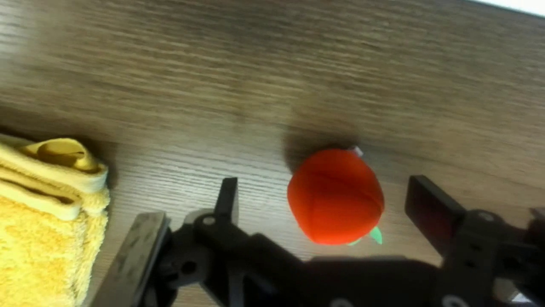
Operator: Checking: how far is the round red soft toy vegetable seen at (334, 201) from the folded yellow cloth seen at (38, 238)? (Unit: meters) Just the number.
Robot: 0.179
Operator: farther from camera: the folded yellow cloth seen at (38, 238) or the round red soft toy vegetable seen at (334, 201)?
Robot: folded yellow cloth
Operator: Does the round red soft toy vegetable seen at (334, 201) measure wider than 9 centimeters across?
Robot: no
